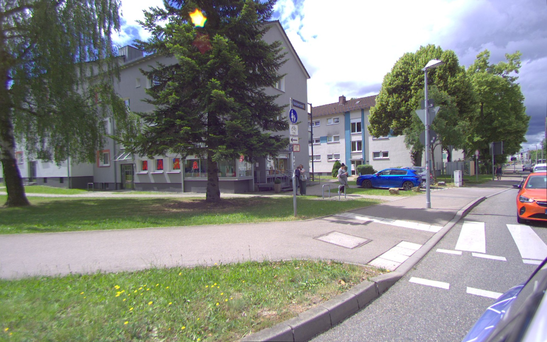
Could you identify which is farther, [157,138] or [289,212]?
[157,138]

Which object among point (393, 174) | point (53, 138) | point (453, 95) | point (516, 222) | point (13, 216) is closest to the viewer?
point (516, 222)

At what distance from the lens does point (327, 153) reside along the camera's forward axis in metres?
43.4

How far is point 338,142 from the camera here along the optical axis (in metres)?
42.1

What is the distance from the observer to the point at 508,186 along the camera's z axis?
21.5 m

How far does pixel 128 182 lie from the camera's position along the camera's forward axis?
23.3 metres

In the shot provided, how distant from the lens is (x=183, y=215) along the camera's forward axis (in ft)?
28.0

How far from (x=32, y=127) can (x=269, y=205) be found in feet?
37.8

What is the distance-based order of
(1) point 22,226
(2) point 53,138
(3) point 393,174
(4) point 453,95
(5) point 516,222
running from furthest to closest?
(4) point 453,95
(3) point 393,174
(2) point 53,138
(5) point 516,222
(1) point 22,226

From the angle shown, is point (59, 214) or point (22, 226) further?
point (59, 214)

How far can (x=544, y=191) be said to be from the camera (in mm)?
7670

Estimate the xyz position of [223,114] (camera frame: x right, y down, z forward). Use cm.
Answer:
(-178, -196, 1082)

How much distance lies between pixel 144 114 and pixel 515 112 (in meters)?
46.8

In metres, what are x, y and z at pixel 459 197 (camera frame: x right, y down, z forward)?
(9.16, 1.37, 13.65)

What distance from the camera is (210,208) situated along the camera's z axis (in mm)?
10520

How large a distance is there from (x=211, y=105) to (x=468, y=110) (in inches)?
1108

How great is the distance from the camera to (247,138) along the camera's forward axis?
1000 centimetres

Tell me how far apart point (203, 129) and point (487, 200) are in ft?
44.3

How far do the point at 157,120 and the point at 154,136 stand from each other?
20.7 inches

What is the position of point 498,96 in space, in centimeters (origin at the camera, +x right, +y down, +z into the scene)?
(3382, -1011, 4192)

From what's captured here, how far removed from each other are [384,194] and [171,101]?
1154 centimetres

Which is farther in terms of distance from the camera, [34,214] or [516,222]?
[34,214]

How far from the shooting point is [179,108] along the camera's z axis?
34.5 ft
